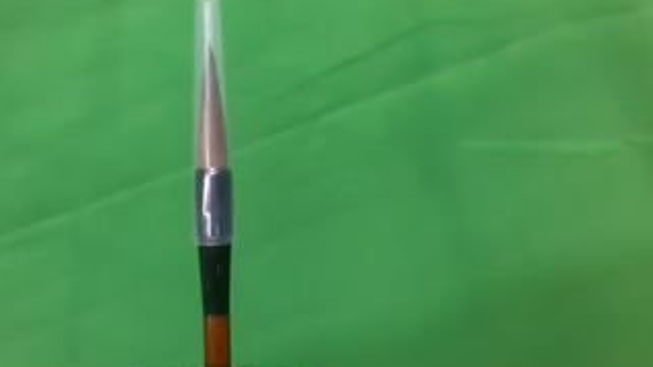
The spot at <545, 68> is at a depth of 37 cm.
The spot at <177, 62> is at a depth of 35 cm.
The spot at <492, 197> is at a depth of 39 cm.
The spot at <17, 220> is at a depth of 37 cm.
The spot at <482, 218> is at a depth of 40 cm.
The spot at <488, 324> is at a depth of 42 cm.
